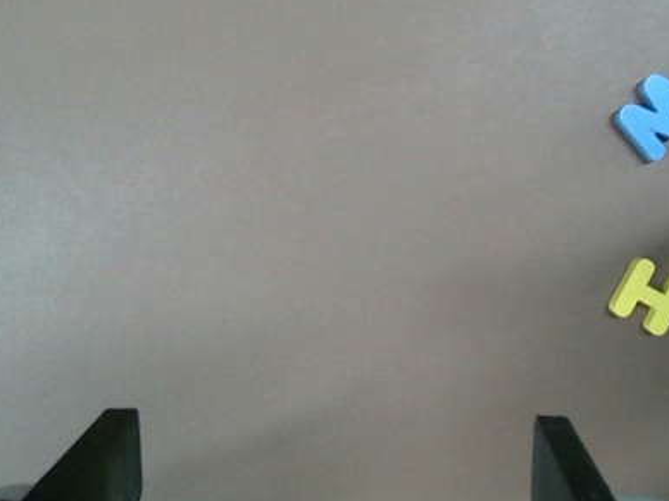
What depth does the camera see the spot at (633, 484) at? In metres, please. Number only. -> 0.348
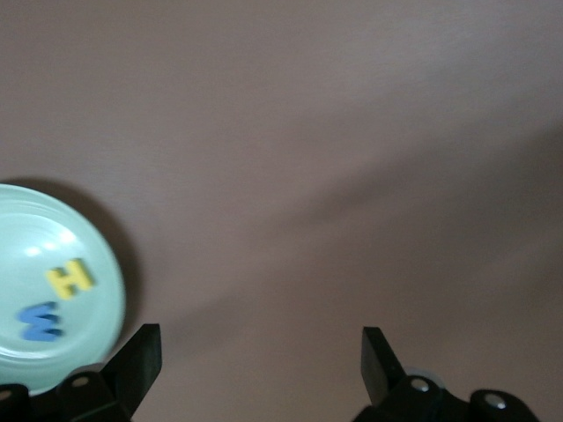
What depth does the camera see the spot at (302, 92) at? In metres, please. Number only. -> 0.320
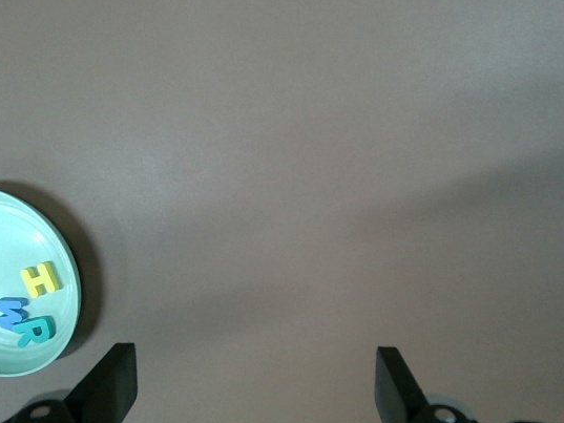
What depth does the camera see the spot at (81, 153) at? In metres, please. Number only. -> 0.390
